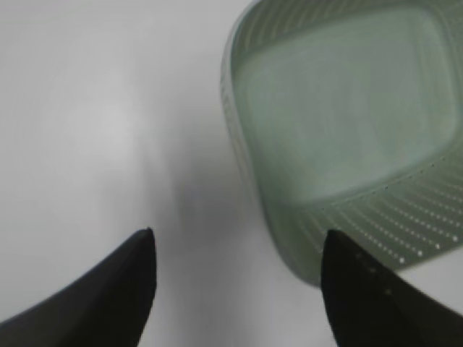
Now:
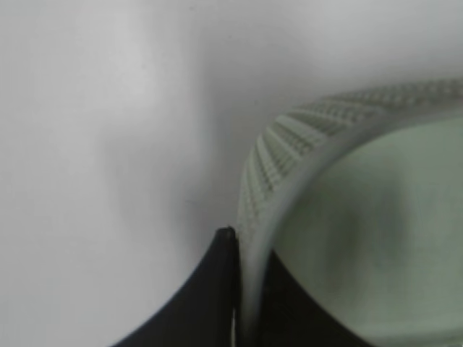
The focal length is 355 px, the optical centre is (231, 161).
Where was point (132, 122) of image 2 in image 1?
[127, 121]
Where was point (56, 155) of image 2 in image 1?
[63, 150]
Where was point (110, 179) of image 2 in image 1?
[108, 171]
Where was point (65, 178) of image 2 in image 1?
[70, 171]
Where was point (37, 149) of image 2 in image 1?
[48, 145]
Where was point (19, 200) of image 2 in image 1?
[28, 192]
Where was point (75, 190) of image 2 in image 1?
[78, 181]
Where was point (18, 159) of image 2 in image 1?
[31, 154]
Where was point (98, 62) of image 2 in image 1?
[100, 73]
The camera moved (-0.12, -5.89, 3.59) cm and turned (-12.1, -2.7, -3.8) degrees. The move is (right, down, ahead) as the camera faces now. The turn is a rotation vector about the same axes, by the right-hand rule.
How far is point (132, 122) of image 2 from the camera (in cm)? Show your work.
In image 1: (127, 121)
Lens distortion: small
With the camera's turn undone = (127, 121) rotated by (12.1, 2.7, 3.8) degrees = (146, 36)
Parallax in y = 36 - 122 = -86 px
Pixels from centre = 36 - 161 = -125 px
Depth = (focal length * move down - pixels from centre * move ahead) / parallax = (355 * (-5.89) - (-125) * 3.59) / (-86) = (-2090.95 - (-448.75)) / (-86) = -1642.2 / (-86) = 19.1 cm
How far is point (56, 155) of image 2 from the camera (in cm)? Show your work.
In image 1: (63, 150)
Lens distortion: small
With the camera's turn undone = (63, 150) rotated by (12.1, 2.7, 3.8) degrees = (82, 64)
Parallax in y = 64 - 155 = -91 px
Pixels from centre = 64 - 161 = -97 px
Depth = (focal length * move down - pixels from centre * move ahead) / parallax = (355 * (-5.89) - (-97) * 3.59) / (-91) = (-2090.95 - (-348.23)) / (-91) = -1742.72 / (-91) = 19.2 cm
